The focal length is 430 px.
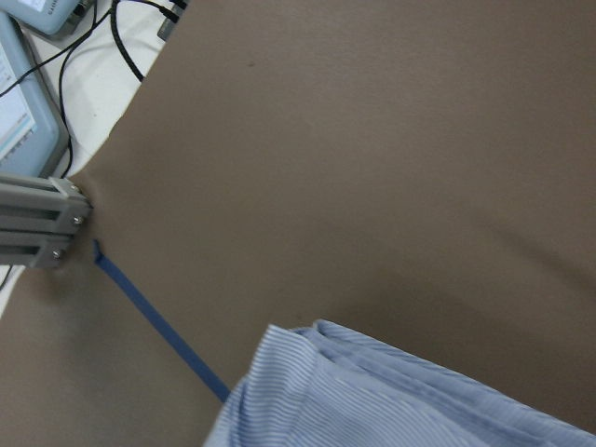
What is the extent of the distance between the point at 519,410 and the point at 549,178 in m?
0.12

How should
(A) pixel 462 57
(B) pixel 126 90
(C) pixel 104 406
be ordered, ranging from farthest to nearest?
1. (B) pixel 126 90
2. (C) pixel 104 406
3. (A) pixel 462 57

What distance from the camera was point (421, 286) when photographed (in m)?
0.24

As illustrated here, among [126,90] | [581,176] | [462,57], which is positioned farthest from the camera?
[126,90]

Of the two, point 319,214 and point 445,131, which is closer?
point 445,131

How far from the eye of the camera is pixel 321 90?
0.28 m

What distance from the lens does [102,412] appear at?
32.4 cm

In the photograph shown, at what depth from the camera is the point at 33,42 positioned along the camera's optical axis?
21.59 inches

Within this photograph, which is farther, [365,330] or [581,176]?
[365,330]

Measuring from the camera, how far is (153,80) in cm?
33.1

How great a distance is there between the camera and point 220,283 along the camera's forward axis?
0.29 m

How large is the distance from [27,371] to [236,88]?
0.29m

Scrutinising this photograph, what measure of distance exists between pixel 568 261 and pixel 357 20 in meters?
0.18

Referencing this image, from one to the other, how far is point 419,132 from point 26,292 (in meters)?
0.34

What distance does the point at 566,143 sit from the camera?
22.0 cm

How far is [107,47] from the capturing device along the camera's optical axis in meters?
0.50

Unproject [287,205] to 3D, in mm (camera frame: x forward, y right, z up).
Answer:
(279, -8, 11)

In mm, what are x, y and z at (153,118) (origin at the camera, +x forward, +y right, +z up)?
(328, -111, 79)

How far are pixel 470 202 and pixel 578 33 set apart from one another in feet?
0.33

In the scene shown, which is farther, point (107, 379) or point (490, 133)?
point (107, 379)

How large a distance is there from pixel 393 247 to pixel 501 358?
0.08m

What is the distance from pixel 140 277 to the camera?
32.1 centimetres

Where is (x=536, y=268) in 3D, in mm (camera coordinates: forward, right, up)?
(221, 122, -24)
